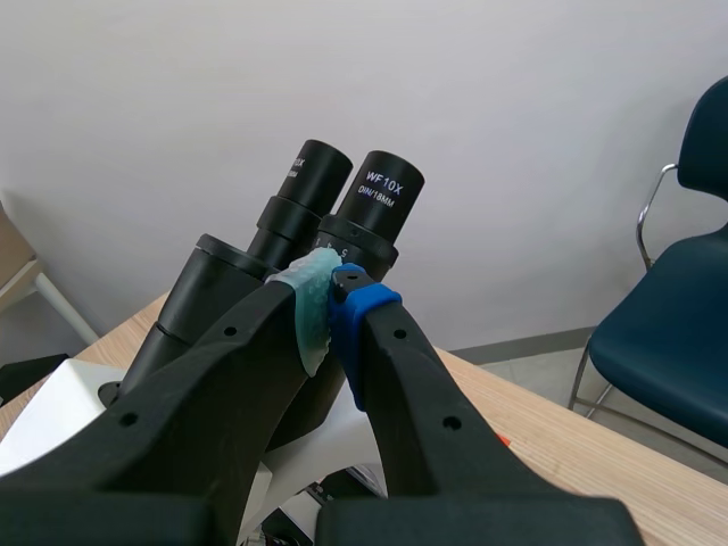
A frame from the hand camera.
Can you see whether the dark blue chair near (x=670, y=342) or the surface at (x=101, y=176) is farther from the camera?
The surface at (x=101, y=176)
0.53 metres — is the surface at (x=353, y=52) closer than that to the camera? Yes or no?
No
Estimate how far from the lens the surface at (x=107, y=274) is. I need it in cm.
Approximately 126 centimetres
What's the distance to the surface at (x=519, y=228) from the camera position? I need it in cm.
Approximately 113 centimetres
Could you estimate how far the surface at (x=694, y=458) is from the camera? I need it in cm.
Approximately 102 centimetres
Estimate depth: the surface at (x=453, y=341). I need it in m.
Approximately 1.40 metres
